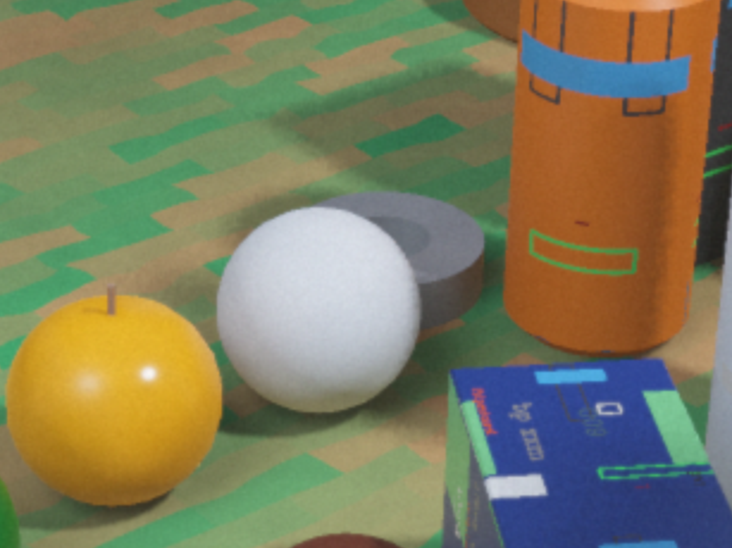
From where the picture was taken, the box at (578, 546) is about 0.60 metres away.
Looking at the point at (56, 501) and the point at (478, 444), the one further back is the point at (56, 501).
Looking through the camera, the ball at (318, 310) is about 0.75 metres away.
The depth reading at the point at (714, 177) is 0.87 metres.
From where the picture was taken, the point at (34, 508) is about 0.74 metres away.
